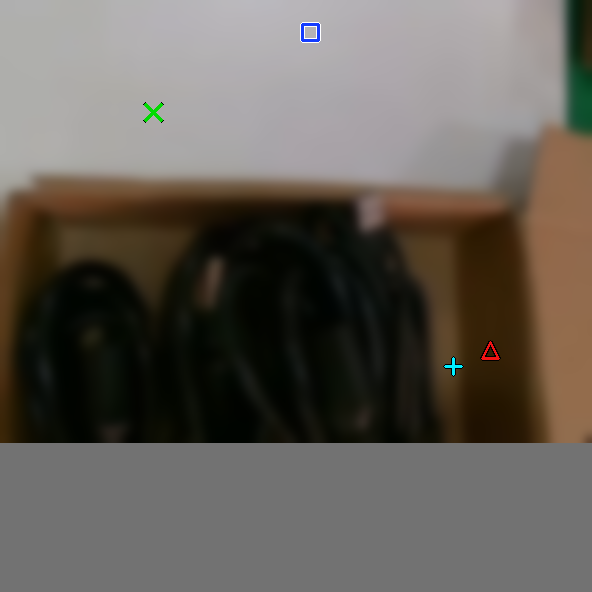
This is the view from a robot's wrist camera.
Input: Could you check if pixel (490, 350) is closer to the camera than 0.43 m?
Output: Yep.
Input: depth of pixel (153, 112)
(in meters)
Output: About 0.270 m.
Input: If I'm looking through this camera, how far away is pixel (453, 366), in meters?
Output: About 0.279 m.
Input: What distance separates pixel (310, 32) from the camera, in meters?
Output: About 0.290 m.
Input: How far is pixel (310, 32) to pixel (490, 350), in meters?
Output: About 0.166 m.
